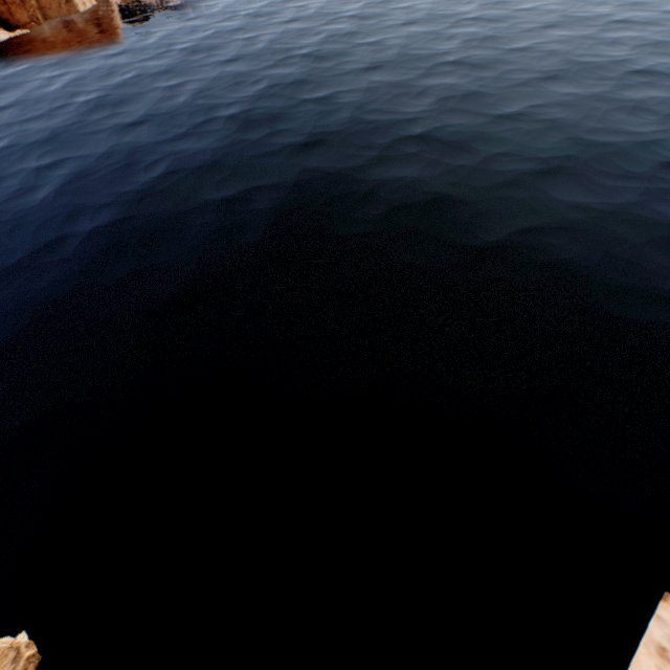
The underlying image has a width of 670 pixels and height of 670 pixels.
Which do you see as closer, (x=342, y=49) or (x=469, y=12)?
(x=342, y=49)

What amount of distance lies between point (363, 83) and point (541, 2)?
142 ft

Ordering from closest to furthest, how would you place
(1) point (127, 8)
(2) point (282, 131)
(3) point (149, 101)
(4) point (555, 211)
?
(4) point (555, 211), (2) point (282, 131), (3) point (149, 101), (1) point (127, 8)

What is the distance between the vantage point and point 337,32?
51.3 m

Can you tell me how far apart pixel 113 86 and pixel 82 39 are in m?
28.6

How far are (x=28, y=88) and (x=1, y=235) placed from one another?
35100mm

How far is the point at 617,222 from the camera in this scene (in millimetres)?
22016

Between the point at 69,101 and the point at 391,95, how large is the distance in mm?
38514

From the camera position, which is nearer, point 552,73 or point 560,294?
point 560,294

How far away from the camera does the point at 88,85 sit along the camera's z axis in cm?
4350

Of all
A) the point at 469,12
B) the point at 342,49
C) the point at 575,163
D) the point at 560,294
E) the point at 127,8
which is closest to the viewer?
the point at 560,294

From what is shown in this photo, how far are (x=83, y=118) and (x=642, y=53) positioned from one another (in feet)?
212

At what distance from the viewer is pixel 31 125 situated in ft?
121

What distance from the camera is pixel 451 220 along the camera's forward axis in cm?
2312

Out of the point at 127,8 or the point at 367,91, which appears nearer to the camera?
the point at 367,91

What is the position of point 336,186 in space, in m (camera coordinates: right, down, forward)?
(0.12, -11.65, 26.34)

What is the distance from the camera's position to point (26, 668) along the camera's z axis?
10.5 metres

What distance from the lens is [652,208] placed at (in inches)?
892

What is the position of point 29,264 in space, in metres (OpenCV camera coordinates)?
(-20.79, -4.82, 22.83)

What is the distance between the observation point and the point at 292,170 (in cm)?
2820

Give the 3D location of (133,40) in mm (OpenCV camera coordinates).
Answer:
(-33349, -48768, 55438)

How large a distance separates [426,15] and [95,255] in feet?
211

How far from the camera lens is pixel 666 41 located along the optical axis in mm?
41344
